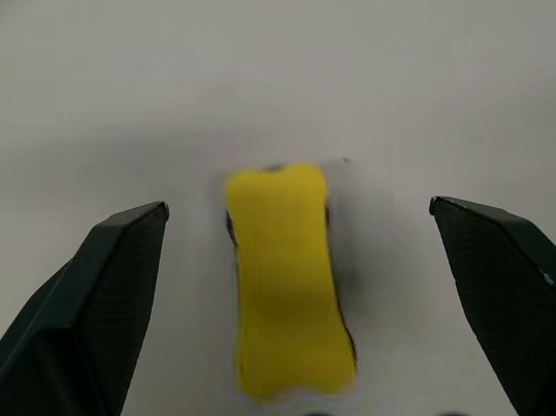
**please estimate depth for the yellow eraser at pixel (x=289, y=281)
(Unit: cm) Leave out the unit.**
12.0

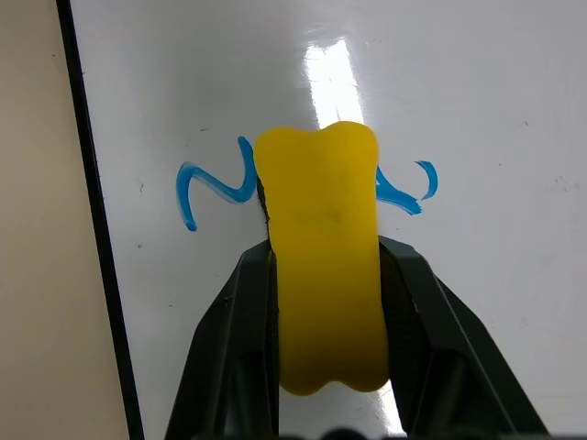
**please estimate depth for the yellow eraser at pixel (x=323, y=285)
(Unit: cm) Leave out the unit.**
8.2

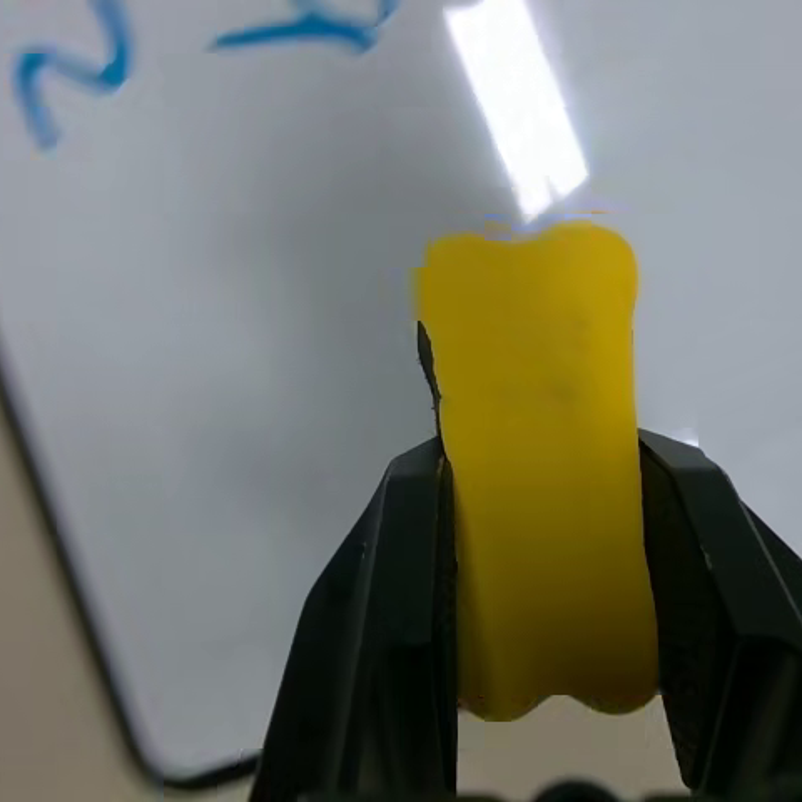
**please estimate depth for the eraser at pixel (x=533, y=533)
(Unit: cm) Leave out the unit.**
7.9

